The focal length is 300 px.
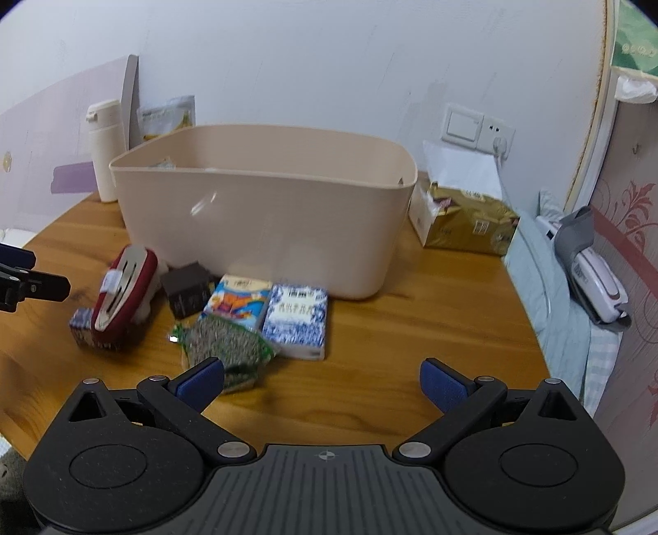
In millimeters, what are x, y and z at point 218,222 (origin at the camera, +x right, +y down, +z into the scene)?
(-86, -55, 235)

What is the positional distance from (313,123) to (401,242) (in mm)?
423

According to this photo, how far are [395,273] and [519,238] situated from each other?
0.851 ft

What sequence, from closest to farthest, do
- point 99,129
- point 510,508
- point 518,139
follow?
point 510,508, point 99,129, point 518,139

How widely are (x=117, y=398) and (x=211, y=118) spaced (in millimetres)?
769

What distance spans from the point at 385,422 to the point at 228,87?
0.75 meters

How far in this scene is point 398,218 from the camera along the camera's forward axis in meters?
0.23

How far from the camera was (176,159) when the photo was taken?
35.3 centimetres

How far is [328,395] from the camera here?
0.21 meters

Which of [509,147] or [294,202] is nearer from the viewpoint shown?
[294,202]

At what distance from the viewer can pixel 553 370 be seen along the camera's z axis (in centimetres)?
37.3

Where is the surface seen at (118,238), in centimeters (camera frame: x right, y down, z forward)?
(-28.2, -7.0, 34.6)

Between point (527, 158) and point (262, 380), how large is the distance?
0.76m

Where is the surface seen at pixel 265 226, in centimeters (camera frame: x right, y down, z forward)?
(-4.6, -4.9, 23.2)

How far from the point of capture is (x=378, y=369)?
234 millimetres

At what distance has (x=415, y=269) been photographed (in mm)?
344

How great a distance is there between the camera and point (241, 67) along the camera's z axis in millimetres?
559

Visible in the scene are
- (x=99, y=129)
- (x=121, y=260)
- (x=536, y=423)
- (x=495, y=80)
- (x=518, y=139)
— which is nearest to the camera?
(x=536, y=423)

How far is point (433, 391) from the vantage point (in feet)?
0.39

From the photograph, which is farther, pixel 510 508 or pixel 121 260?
pixel 121 260

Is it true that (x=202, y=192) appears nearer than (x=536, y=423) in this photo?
No

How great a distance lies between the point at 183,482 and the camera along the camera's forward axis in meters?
0.04

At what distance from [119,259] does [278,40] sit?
60.1 centimetres
